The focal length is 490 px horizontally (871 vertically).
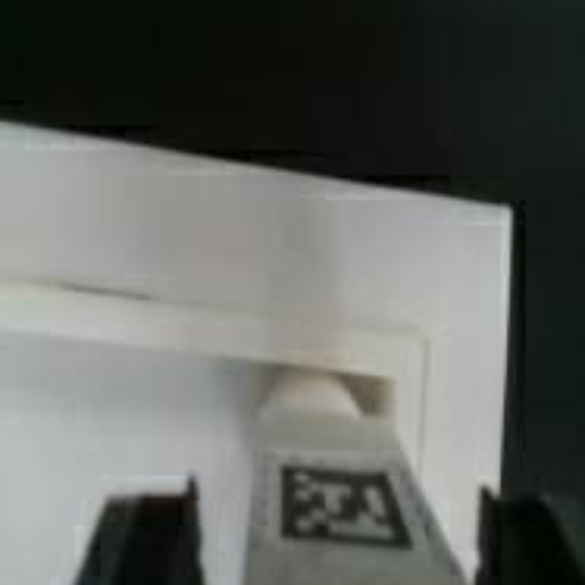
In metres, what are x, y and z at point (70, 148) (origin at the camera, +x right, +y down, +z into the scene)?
(-0.054, -0.020, 0.123)

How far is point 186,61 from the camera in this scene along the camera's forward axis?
0.487 ft

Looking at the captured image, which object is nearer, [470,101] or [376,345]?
[376,345]

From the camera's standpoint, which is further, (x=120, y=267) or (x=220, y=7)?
(x=220, y=7)

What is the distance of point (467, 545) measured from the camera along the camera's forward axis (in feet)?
0.431

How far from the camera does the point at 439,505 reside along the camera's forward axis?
0.428 feet

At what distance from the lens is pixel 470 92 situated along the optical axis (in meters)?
0.153

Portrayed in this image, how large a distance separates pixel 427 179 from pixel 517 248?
32 mm

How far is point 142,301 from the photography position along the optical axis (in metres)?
0.125

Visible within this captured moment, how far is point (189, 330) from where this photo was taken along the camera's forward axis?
0.416 ft

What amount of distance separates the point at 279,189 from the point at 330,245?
0.015 m

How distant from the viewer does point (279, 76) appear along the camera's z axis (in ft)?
0.492

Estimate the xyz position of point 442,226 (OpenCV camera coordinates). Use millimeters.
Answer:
(39, -10, 128)

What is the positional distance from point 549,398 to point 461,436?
0.048m

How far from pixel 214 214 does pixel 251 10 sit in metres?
0.044

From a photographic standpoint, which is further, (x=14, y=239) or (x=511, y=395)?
(x=511, y=395)

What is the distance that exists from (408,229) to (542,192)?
2.26 inches

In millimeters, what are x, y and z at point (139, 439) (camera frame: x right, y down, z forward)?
(-46, 25, 152)

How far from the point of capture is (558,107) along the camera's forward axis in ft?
0.506

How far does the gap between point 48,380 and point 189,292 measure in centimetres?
5.4

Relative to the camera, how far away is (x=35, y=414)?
0.150 m
